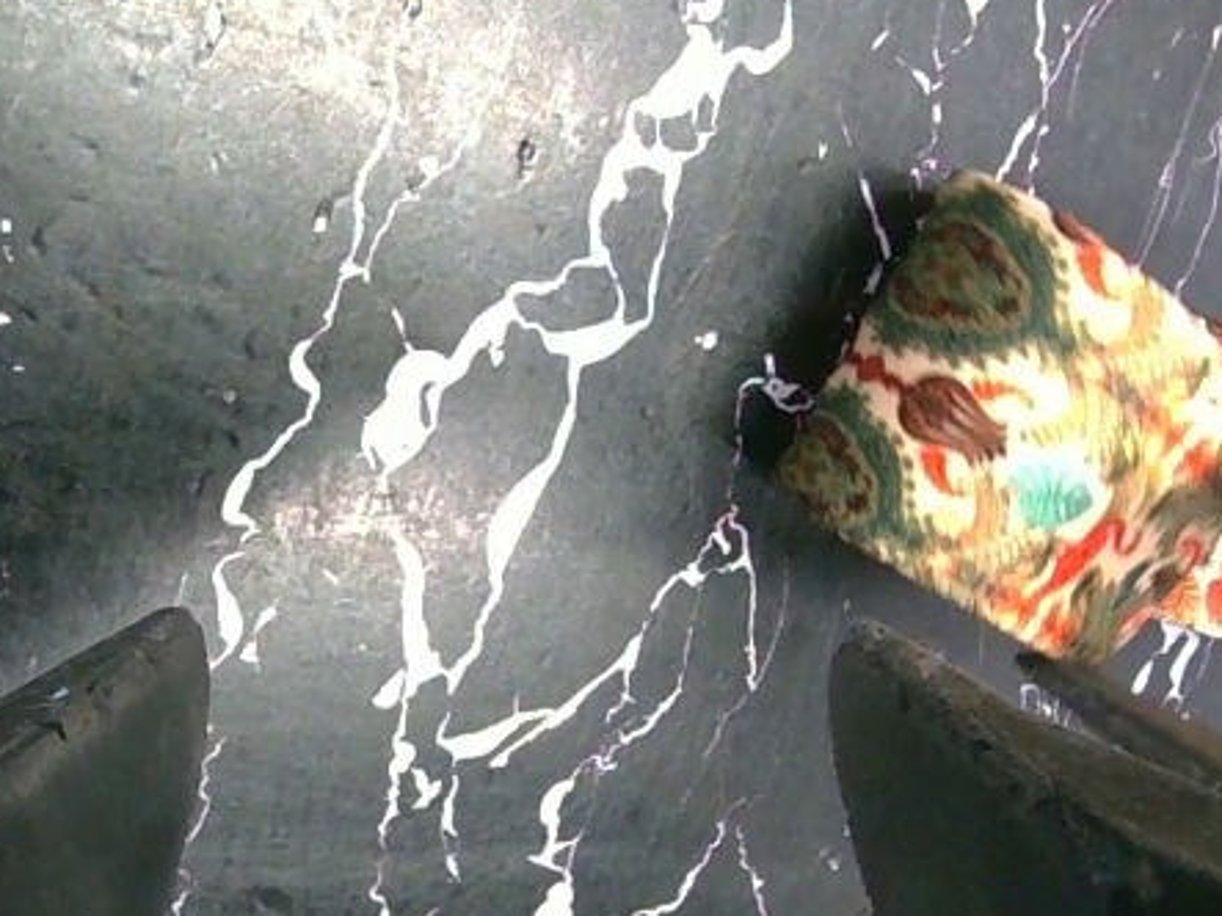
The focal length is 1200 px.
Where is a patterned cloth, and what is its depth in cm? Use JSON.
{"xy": [1038, 448], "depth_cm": 19.3}
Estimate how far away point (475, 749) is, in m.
0.218
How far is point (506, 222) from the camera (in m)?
0.189
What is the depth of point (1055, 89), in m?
0.232
